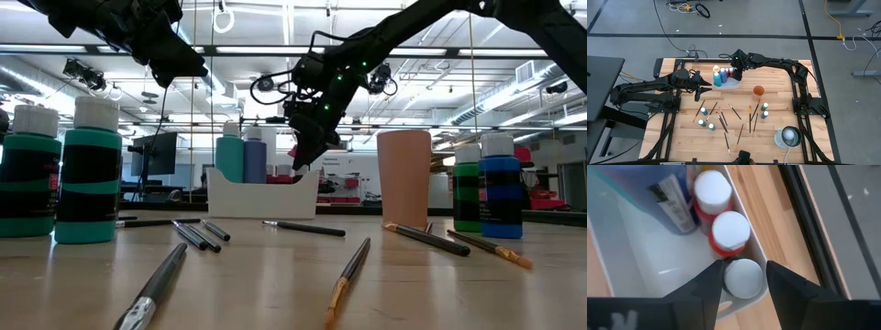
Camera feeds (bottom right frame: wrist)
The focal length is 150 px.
Is the gripper more to the left than the tray at [660, 263] is?
[1] Yes [2] No
[2] No
Is the tray at [660, 263] beyond where the jaws end up after a 0.06 metres advance along their pointing direction?
[1] No [2] Yes
[2] Yes
What lateral correction lines the TCP up with the white-capped bottle at [743, 278]? Answer in metres.
0.003 metres left
